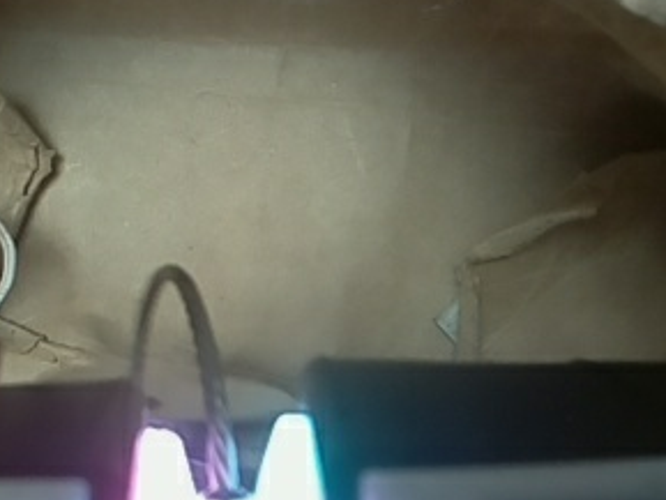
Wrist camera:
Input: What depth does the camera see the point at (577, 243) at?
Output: 168 millimeters.
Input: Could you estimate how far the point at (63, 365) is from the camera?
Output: 164 millimeters.
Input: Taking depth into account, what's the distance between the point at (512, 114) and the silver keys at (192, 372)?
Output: 89 millimeters.
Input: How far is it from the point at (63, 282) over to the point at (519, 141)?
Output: 104 millimeters.
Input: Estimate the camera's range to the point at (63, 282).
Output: 164 millimeters.
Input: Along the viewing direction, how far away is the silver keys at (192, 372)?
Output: 169 millimeters.
